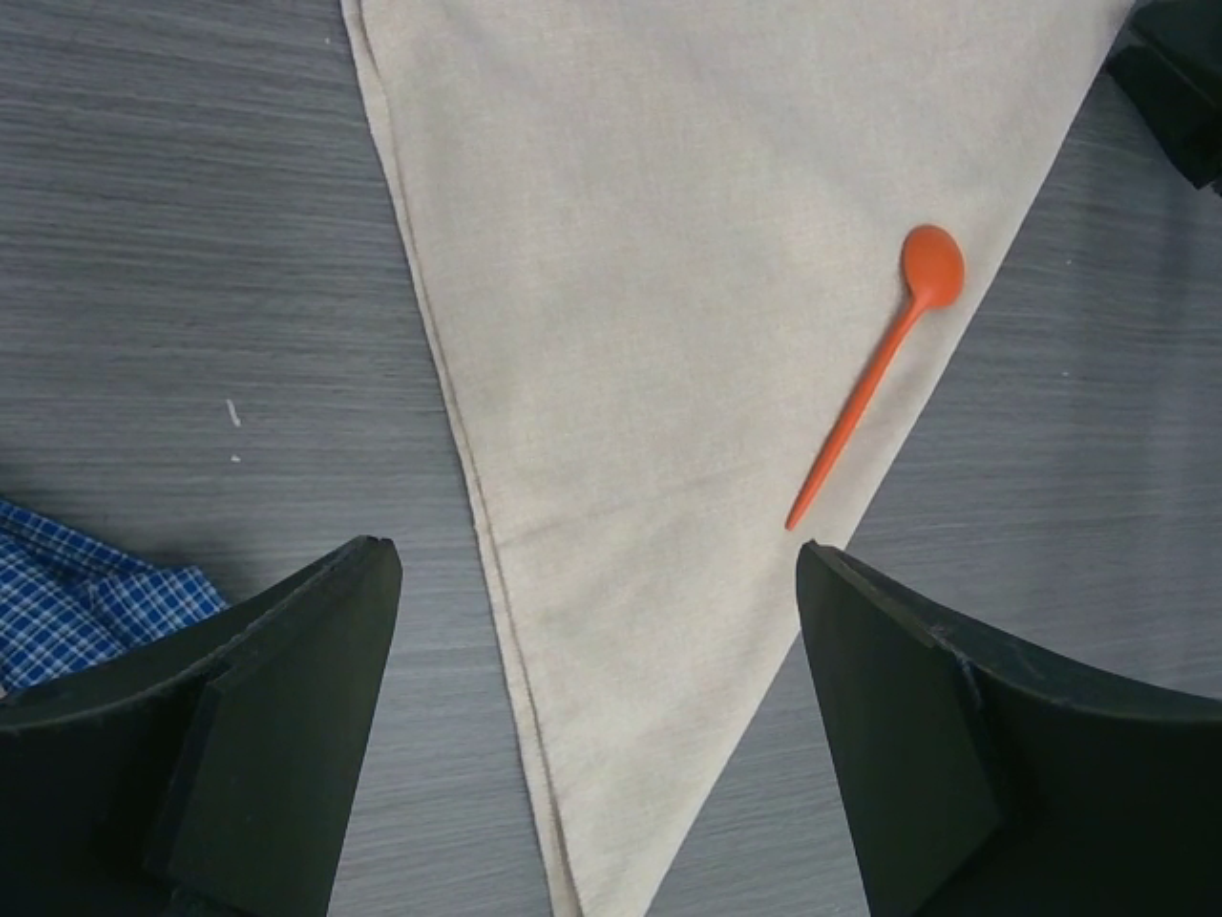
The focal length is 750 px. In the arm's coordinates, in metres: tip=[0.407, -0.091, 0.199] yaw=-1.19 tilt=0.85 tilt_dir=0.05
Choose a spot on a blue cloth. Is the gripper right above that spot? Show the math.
Blue cloth: at (83, 602)
Where the gripper would land: (452, 469)
Gap right in the picture ≈ -0.132 m
Gap up in the picture ≈ -0.039 m
Picture right, in the arm's axes = (cos(yaw), sin(yaw)) = (cos(-1.19), sin(-1.19)) = (0.372, -0.928)
Picture up, in the arm's axes = (-sin(yaw), cos(yaw)) = (0.928, 0.372)
Move = gap right × picture right + gap up × picture up = -0.132 × (0.372, -0.928) + (-0.039) × (0.928, 0.372) = (-0.085, 0.108) m
New position = tip + move = (0.407, -0.091) + (-0.085, 0.108) = (0.322, 0.017) m
Distance to move = √((-0.085)² + 0.108²) = 0.137 m
Lined up (within 0.02 m)? 0.137 ≥ 0.02, so no
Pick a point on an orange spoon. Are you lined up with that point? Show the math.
Orange spoon: at (936, 272)
Where the gripper would land: (452, 469)
Gap right in the picture ≈ 0.243 m
Gap up in the picture ≈ 0.096 m
Picture right, in the arm's axes = (cos(yaw), sin(yaw)) = (cos(-1.19), sin(-1.19)) = (0.372, -0.928)
Picture up, in the arm's axes = (-sin(yaw), cos(yaw)) = (0.928, 0.372)
Move = gap right × picture right + gap up × picture up = 0.243 × (0.372, -0.928) + 0.096 × (0.928, 0.372) = (0.179, -0.190) m
New position = tip + move = (0.407, -0.091) + (0.179, -0.190) = (0.586, -0.281) m
Distance to move = √(0.179² + (-0.190)²) = 0.261 m
Lined up (within 0.02 m)? 0.261 ≥ 0.02, so no
